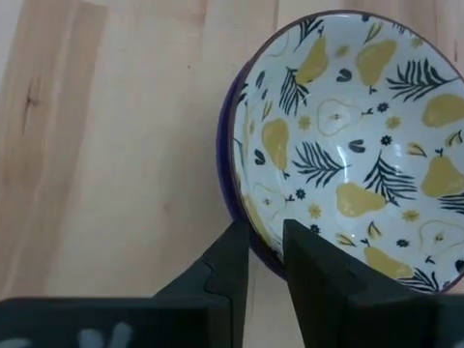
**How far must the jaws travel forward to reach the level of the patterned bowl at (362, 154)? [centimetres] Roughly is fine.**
5 centimetres.

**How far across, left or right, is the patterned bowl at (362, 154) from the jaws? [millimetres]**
Right 50 millimetres.

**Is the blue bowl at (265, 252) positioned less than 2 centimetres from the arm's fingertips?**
Yes.

